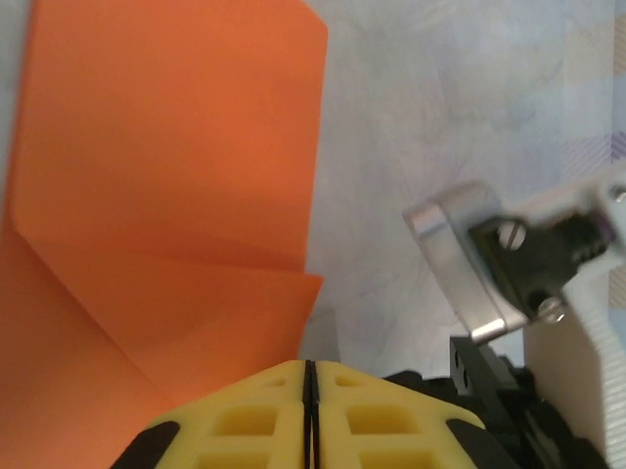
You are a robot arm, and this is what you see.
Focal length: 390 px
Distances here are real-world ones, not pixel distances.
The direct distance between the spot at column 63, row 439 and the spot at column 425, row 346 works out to 175 mm.
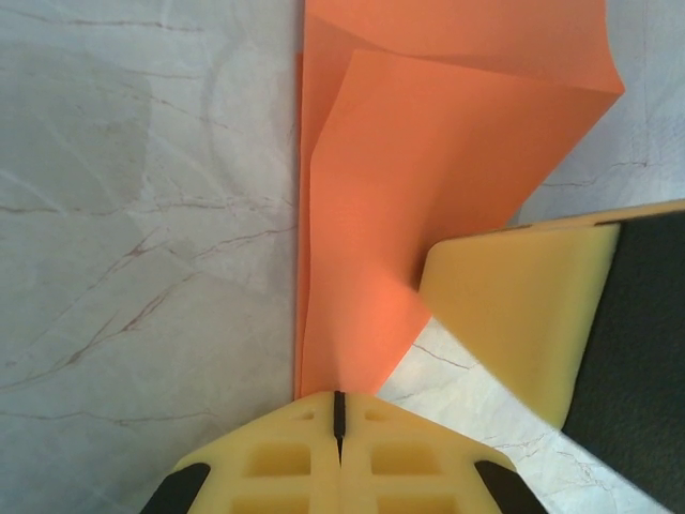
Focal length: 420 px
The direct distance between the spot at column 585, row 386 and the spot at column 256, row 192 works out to 62 mm.
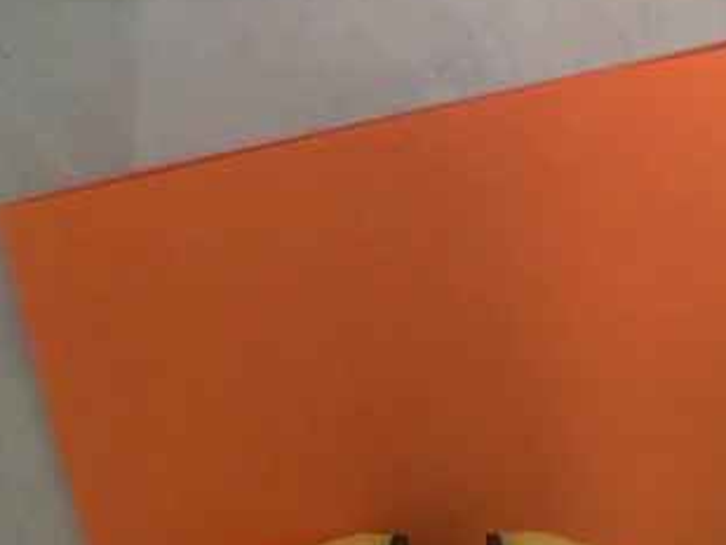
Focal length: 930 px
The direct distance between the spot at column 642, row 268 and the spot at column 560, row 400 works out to 17 mm.
